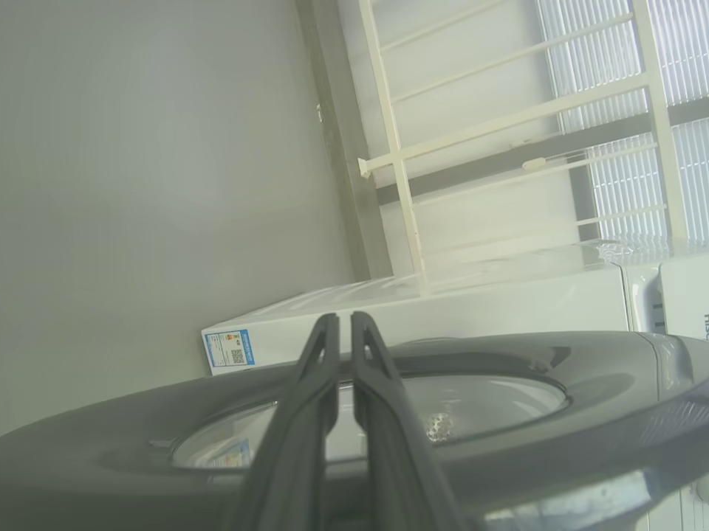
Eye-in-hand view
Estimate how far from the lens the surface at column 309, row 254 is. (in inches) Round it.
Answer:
Roughly 44 in from the viewpoint.
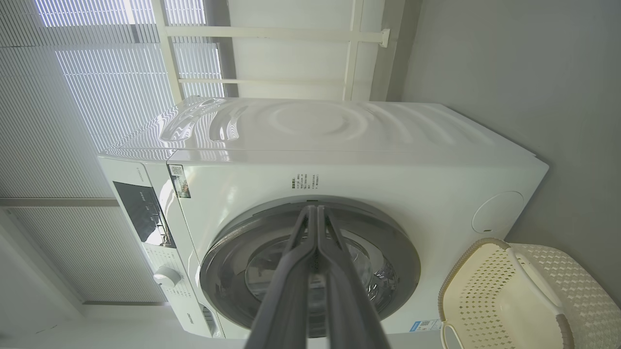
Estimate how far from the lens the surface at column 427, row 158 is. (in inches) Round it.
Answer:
Roughly 17 in from the viewpoint.
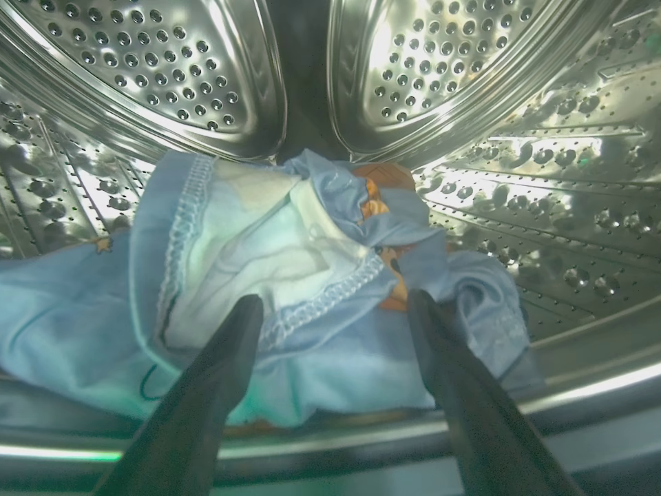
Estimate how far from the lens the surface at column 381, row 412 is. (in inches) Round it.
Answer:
Roughly 4 in from the viewpoint.
